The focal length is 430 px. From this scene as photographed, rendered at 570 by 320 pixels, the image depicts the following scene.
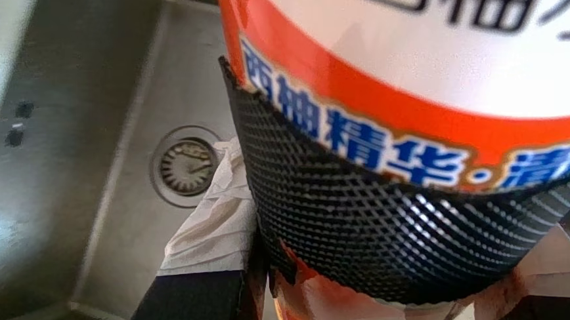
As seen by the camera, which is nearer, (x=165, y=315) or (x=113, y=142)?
(x=165, y=315)

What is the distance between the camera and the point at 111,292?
2.048 feet

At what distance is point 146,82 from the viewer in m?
0.643

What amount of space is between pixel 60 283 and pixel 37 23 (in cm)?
34.9

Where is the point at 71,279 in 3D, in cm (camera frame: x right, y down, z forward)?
(-29.8, 16.7, 62.6)

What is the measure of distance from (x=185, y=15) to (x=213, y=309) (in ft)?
2.076

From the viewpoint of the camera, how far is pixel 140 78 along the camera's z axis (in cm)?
64.0

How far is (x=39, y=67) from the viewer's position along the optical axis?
0.485 m

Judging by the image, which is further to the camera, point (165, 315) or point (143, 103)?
point (143, 103)

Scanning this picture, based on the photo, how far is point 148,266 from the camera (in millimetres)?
620

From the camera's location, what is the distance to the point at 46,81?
499 mm

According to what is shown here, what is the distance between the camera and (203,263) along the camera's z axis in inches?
3.51

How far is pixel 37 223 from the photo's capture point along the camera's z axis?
1.788ft

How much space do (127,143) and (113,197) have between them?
80mm

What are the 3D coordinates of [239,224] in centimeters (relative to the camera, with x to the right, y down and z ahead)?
(-1.0, 1.4, 9.7)

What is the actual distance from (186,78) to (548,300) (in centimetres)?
61.3

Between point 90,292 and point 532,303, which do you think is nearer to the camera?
point 532,303

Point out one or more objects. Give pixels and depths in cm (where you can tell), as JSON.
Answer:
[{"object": "sink", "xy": [100, 109], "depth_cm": 59.1}, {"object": "orange-and-white detergent bottle", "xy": [461, 29]}, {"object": "drain strainer", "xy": [185, 163], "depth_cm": 62.7}]
